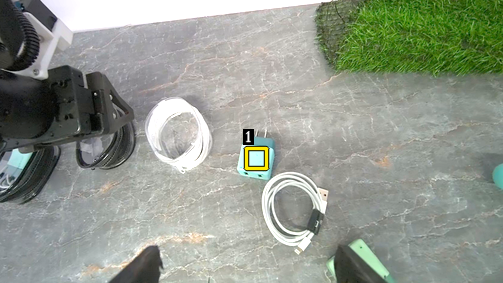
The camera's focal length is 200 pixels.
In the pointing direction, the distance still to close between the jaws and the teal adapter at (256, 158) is 6.0 in.
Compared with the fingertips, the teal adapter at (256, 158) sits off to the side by 0.5 in right.
